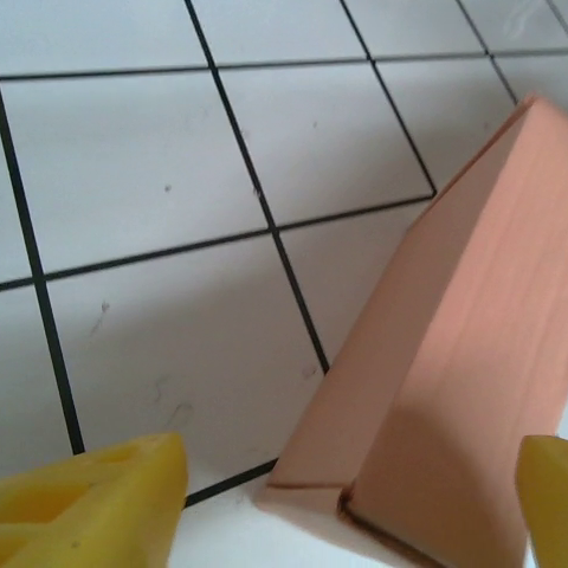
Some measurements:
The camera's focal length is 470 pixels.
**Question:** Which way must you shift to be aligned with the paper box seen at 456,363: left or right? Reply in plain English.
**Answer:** Relative to the end effector, the paper box seen at 456,363 falls on the right.

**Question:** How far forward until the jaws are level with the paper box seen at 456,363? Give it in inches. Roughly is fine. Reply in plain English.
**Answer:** Counting only the direction the gripper points, the paper box seen at 456,363 is ahead of the jaw tips by 1 in.

